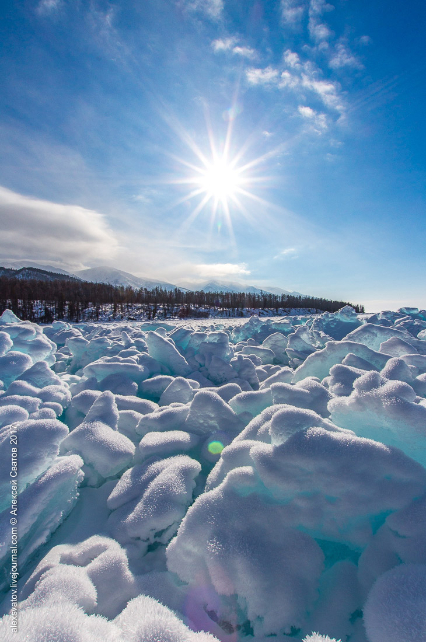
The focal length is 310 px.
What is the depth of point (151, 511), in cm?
103.9
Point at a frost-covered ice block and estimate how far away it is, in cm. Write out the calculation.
Position in the image: (246, 559)
Edges: (196, 500), (301, 626)
Size in pixels = √((301 - 196)² + (626 - 500)²) = 164 px
True size ≈ 55.0 cm
Distance from the camera = focal length · true size / size in pixels = 310 · 55.0 / 164 = 104.0 cm
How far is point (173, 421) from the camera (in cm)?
105.9
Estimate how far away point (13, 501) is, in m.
1.04
